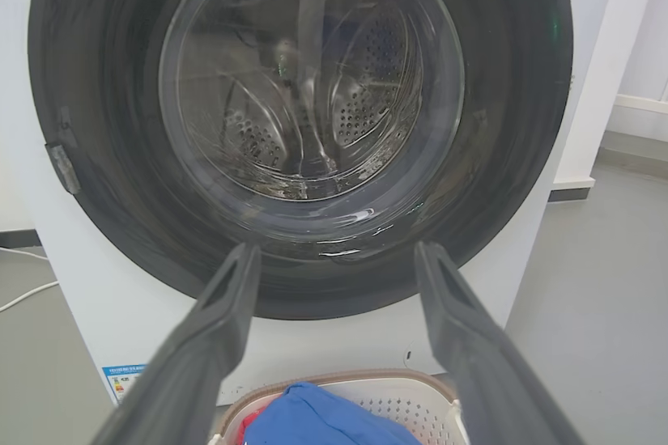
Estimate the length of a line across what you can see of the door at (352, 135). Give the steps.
Real size ≈ 48.6 cm
Endpoints: (44, 135), (555, 135)
Size in the image = 555 - 44 = 511 px
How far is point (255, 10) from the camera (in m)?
0.378
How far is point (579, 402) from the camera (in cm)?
66.6
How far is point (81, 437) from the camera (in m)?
0.601
